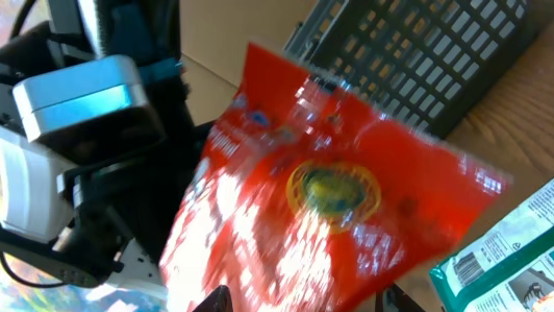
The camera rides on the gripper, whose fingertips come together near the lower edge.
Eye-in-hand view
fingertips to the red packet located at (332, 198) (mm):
36
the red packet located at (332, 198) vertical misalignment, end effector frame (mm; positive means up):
23
